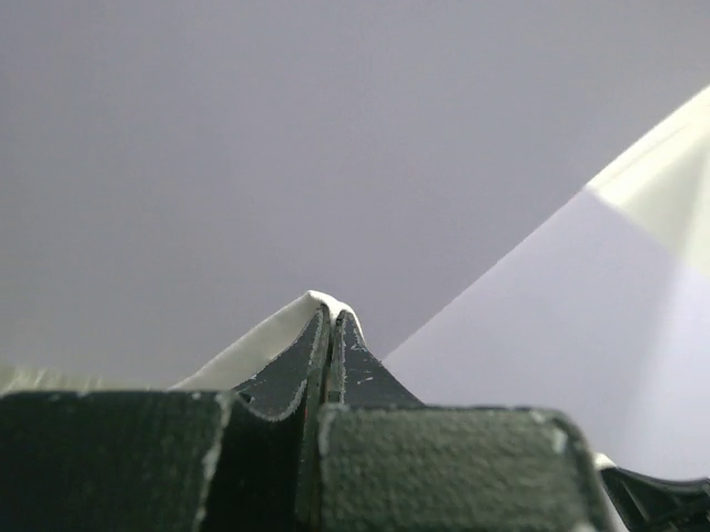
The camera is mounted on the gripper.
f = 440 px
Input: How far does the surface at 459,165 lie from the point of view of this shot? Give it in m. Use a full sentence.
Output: The estimated depth of the surface at 459,165 from the camera is 0.761 m.
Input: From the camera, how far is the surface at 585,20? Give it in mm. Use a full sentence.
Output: The distance between the lens and the surface at 585,20 is 656 mm.
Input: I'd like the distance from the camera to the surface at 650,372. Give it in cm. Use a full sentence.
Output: The surface at 650,372 has a depth from the camera of 77.9 cm.
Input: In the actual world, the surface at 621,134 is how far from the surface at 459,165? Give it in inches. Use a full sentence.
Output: The surface at 459,165 lies at a distance from the surface at 621,134 of about 15.9 in.
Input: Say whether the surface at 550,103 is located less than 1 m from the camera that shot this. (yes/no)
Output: Yes.
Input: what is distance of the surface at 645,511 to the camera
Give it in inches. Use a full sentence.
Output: The depth of the surface at 645,511 is 19.8 in.
